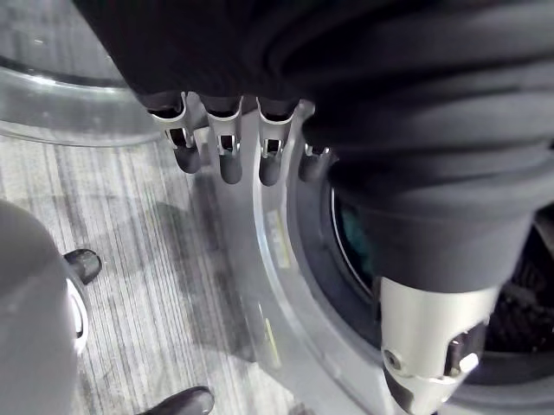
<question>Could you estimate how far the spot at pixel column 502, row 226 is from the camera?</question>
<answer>I'd estimate 2.2 in.</answer>
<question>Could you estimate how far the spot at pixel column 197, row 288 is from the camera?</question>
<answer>I'd estimate 22.4 in.</answer>
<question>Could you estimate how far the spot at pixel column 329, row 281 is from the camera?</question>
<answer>I'd estimate 15.0 in.</answer>
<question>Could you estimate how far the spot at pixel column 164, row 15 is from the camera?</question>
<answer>I'd estimate 2.6 in.</answer>
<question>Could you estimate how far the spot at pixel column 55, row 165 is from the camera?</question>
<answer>I'd estimate 18.9 in.</answer>
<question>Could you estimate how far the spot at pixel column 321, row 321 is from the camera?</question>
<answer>I'd estimate 14.2 in.</answer>
